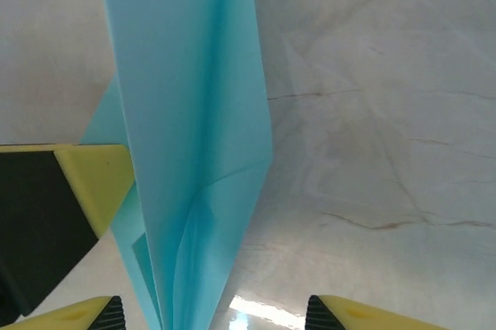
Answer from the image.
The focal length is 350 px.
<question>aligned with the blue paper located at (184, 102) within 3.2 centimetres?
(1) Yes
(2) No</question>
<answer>(2)</answer>
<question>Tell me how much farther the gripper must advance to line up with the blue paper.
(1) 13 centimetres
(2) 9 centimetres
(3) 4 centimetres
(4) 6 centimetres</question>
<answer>(4)</answer>
